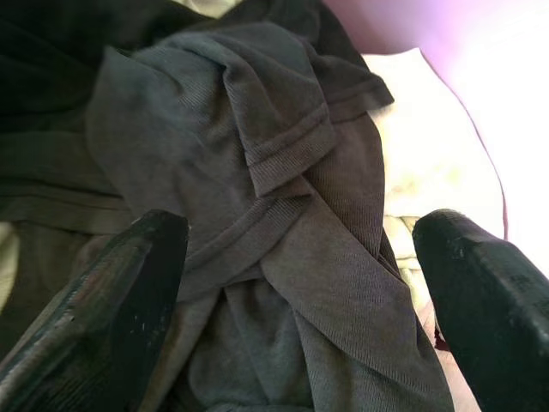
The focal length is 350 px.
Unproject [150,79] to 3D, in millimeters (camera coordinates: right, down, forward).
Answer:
(-54, -53, 149)

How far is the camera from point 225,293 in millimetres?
157

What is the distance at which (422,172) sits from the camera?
0.173m

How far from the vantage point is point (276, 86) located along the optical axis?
13.9 centimetres

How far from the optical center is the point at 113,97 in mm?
162

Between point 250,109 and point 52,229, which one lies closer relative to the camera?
point 250,109

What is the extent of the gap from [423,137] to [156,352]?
6.15 inches

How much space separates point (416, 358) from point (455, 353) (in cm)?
6.0

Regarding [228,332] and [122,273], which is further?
[228,332]

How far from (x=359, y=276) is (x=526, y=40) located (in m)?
0.122

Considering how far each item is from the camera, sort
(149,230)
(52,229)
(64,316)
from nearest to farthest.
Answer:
(64,316), (149,230), (52,229)

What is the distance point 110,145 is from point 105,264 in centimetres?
11.8

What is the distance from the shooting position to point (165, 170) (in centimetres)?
15.9

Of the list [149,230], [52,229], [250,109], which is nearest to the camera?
[149,230]

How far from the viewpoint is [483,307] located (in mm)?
70

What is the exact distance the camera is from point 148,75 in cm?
14.8

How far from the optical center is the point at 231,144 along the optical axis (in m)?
0.140

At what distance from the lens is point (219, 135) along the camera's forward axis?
14.0 cm

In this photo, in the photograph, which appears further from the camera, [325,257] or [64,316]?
[325,257]

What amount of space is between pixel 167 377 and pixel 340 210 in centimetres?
10.6

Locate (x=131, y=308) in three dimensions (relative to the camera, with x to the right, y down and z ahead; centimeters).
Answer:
(-2.7, 2.0, 6.6)

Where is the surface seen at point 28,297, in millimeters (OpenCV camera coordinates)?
(-114, 44, 160)

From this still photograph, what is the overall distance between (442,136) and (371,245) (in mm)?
73
